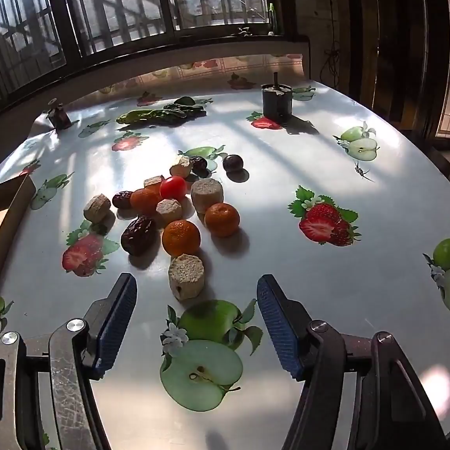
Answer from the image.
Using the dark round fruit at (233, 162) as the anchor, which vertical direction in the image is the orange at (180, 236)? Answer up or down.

Down

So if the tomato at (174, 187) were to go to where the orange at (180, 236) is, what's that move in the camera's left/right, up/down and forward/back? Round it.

Right by 1 centimetre, down by 5 centimetres, back by 6 centimetres

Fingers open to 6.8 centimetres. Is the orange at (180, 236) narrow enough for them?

Yes

